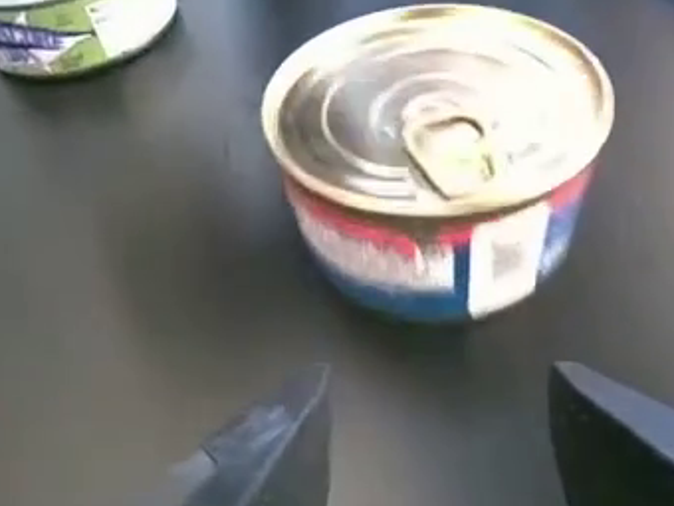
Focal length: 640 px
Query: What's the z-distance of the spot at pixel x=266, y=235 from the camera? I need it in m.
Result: Around 0.201 m.
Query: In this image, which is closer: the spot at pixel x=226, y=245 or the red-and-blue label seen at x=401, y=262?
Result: The red-and-blue label seen at x=401, y=262.
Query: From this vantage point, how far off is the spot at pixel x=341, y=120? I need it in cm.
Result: Around 15.9 cm.
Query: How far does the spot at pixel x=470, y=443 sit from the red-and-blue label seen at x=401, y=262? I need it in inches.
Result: Around 1.8 in.
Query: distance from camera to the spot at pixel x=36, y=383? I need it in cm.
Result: Around 17.5 cm.
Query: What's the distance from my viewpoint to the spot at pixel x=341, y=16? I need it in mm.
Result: Around 287 mm.
